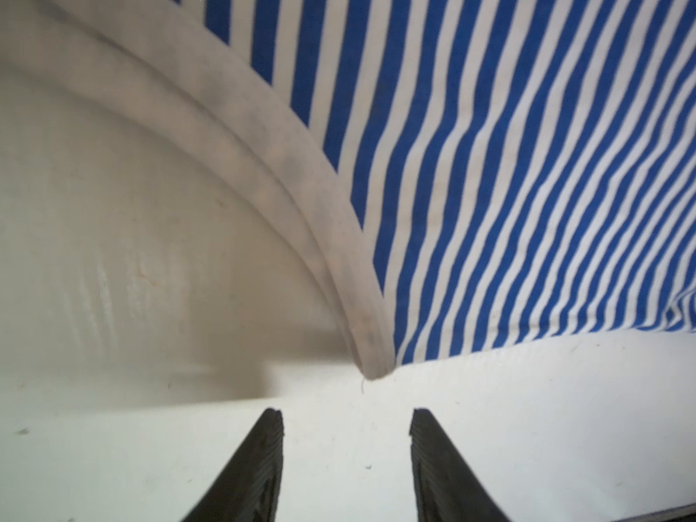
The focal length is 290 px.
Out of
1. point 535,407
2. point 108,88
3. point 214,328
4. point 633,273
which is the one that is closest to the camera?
point 108,88

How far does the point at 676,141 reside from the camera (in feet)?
0.321

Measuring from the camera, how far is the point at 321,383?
0.359 feet

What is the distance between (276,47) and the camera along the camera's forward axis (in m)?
0.068

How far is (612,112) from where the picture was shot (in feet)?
0.292

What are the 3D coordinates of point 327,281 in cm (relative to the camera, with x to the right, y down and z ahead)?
(-0.7, 0.6, 9.2)

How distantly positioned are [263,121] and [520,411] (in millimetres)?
162

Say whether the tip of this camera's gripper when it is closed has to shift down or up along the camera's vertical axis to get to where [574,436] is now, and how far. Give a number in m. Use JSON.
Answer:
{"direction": "down", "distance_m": 0.041}

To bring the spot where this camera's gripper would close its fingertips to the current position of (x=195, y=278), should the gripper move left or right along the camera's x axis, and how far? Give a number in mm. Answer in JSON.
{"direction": "left", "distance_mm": 43}

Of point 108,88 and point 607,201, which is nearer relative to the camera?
point 108,88

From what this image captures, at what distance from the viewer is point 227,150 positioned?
7.4cm

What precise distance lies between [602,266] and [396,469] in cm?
12.1

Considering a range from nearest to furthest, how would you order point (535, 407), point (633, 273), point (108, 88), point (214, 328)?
1. point (108, 88)
2. point (214, 328)
3. point (633, 273)
4. point (535, 407)

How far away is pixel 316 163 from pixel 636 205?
11.6cm

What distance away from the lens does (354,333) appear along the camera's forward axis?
0.101m

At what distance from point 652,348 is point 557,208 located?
4.40 inches

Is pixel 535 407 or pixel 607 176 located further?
pixel 535 407

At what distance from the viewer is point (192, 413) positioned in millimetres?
102

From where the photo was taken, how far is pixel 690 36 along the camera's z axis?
0.084 m

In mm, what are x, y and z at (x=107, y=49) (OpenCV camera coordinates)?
(-51, -42, 62)

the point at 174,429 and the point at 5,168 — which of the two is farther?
the point at 174,429

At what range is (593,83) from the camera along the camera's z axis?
85 mm

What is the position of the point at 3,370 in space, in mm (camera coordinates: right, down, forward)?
(-98, 29, 83)

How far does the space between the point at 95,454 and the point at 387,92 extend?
0.143m

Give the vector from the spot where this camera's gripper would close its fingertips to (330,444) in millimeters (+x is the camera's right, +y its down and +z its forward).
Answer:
(-7, 22, 29)

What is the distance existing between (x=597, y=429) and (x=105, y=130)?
25.2 cm

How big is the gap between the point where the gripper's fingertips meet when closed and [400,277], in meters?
0.049
